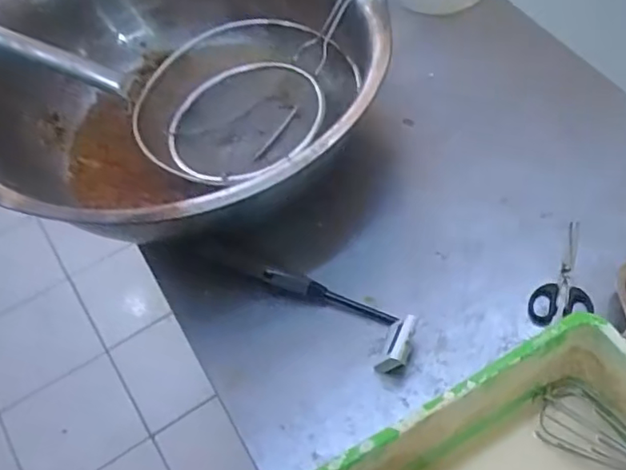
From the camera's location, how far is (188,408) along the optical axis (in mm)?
1533

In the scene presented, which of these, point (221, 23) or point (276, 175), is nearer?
point (276, 175)

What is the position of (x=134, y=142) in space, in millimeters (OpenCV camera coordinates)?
(-217, -111, 836)

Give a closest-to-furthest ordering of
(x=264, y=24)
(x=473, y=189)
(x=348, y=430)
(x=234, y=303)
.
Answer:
(x=348, y=430) < (x=234, y=303) < (x=473, y=189) < (x=264, y=24)

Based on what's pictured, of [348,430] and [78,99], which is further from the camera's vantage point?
[78,99]

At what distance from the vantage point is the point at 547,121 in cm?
83.0

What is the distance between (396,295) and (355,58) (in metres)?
0.332

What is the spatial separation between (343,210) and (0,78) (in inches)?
17.26

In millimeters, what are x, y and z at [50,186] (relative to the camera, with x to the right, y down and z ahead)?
(-330, -57, 864)

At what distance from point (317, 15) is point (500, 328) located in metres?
0.515

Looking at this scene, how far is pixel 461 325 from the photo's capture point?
26.55 inches

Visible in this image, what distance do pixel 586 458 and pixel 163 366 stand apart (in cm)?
125.8

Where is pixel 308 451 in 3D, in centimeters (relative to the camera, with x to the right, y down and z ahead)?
(-0.4, 22.3, 61.6)

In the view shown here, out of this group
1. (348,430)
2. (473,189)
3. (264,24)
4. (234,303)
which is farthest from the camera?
(264,24)

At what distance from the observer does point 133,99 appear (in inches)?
34.19

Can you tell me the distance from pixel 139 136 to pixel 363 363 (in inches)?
16.16

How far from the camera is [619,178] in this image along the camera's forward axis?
761 millimetres

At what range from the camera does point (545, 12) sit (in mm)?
1209

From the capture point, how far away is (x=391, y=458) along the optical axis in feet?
1.684

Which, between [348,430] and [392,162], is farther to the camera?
[392,162]

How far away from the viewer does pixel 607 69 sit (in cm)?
122.5

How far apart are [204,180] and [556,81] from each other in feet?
1.687

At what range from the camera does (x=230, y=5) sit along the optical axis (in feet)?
2.933
